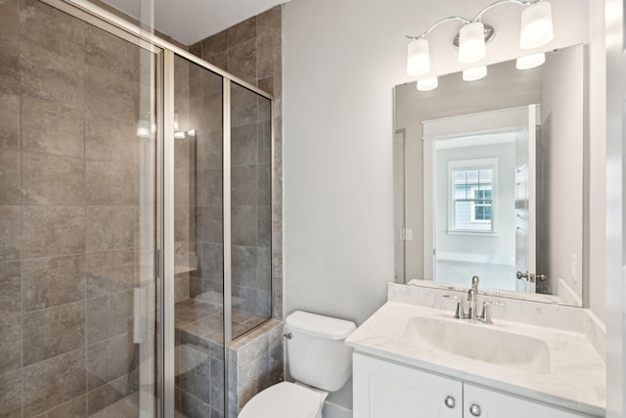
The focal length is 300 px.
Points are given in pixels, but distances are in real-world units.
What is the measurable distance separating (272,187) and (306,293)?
0.69 meters

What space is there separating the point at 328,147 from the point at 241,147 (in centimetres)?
50

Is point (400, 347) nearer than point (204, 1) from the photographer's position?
Yes

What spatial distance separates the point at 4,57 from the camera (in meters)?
1.17

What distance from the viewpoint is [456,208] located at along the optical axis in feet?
4.73

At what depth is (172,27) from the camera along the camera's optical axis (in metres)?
2.02

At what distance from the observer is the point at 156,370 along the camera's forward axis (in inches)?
52.8

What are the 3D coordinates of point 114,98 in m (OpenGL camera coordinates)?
(-0.91, 0.51, -1.37)

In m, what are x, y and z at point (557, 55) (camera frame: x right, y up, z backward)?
(0.98, 0.62, -1.18)

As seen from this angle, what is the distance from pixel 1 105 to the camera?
1149 mm

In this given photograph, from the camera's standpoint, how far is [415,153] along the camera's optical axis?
1.48 m

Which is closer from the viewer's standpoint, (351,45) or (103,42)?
(103,42)

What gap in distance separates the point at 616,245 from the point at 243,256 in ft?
5.08

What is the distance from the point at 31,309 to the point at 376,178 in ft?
5.52

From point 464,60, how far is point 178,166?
1.37 m

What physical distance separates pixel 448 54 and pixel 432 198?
2.23ft

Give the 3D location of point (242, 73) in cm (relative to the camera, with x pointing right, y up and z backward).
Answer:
(-48, 92, -201)

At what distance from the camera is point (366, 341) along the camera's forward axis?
1.11 metres

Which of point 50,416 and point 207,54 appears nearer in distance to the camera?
point 50,416

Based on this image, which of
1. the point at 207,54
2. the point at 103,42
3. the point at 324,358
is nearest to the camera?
the point at 103,42

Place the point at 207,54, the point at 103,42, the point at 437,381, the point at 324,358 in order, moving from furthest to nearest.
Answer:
the point at 207,54 → the point at 324,358 → the point at 103,42 → the point at 437,381

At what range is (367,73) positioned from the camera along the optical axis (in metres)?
1.58

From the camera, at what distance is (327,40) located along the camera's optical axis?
1.71 meters
